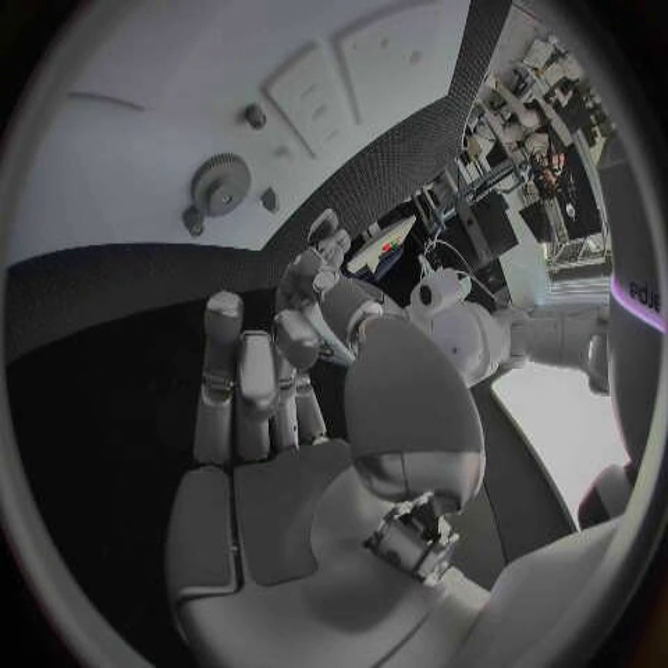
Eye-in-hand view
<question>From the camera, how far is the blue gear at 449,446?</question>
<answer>The camera can't see the blue gear from here.</answer>
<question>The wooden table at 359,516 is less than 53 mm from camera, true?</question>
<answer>I can't tell, because I don't see any wooden table.</answer>
